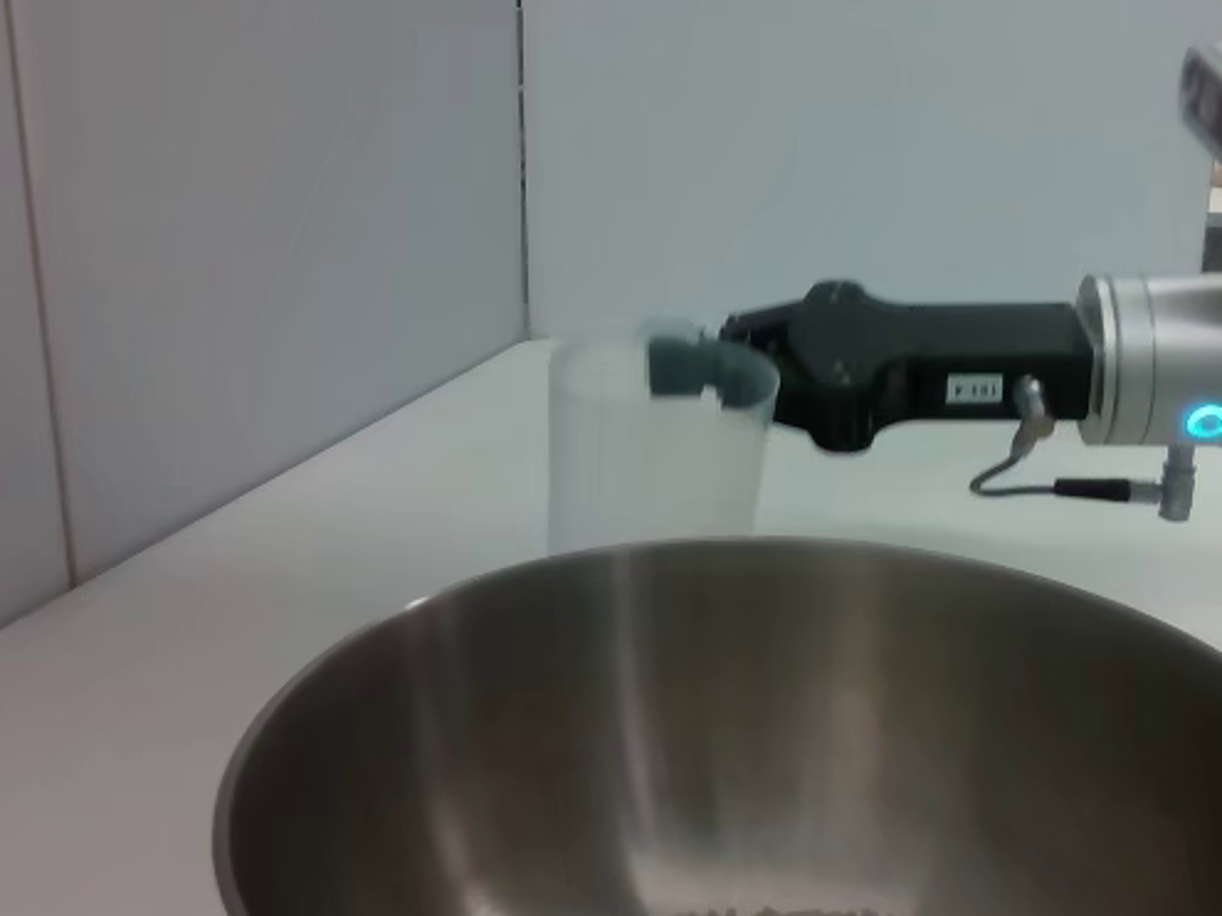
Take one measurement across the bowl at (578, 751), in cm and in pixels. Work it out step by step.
Physical size ≈ 9.5 cm
Edge pixels: (803, 541), (803, 909)
Size in pixels = 909 - 541 = 368 px
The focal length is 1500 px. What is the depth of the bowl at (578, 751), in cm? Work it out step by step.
Distance = focal length * physical size / size in pixels = 1500 * 9.5 / 368 = 38.7 cm
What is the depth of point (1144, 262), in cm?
81.0
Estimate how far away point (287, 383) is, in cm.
70.0
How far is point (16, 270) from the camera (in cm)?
53.6
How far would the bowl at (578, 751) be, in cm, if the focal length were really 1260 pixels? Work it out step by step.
Distance = focal length * physical size / size in pixels = 1260 * 9.5 / 368 = 32.5 cm
